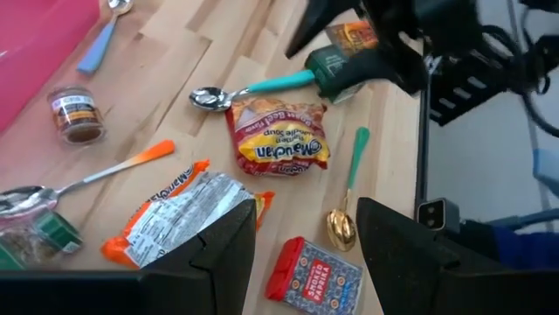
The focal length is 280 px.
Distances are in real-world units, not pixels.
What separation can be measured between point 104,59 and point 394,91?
44.5 centimetres

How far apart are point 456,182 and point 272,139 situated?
1618 millimetres

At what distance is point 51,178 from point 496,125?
2406mm

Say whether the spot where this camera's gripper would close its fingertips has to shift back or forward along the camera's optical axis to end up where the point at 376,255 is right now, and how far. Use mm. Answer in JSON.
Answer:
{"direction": "back", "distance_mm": 21}

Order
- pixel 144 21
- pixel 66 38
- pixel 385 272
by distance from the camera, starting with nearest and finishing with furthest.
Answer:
pixel 385 272 → pixel 66 38 → pixel 144 21

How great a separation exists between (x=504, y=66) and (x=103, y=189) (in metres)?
0.797

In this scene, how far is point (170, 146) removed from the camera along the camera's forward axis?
32.5 cm

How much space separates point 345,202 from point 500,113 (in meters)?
2.253

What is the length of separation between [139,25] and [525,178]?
2.292 metres

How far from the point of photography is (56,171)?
281 mm

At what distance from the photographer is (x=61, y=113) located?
26.8 cm

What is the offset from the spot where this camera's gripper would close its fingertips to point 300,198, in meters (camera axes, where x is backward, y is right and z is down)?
(-0.248, 0.014, 0.029)

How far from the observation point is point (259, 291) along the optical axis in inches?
11.77

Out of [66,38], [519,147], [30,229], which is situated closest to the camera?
[30,229]

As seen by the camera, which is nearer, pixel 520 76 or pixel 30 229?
pixel 30 229

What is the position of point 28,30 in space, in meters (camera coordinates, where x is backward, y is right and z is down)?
(-0.328, -0.296, -0.151)

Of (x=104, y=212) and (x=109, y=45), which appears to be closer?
(x=104, y=212)

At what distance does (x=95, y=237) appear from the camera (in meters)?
0.270

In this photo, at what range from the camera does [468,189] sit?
5.250 ft

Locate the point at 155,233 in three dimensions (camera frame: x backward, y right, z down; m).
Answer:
(-0.253, -0.114, 0.065)

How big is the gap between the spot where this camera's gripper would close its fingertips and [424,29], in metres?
0.180

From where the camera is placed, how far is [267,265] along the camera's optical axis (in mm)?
312

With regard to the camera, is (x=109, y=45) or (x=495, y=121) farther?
(x=495, y=121)

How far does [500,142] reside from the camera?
187.8 centimetres

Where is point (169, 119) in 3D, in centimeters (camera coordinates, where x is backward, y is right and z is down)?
(-34.2, -13.7, -4.9)

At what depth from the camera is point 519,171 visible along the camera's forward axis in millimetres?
1817

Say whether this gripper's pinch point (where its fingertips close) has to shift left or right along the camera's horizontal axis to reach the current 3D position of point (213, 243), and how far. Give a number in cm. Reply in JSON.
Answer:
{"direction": "left", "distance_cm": 2.7}
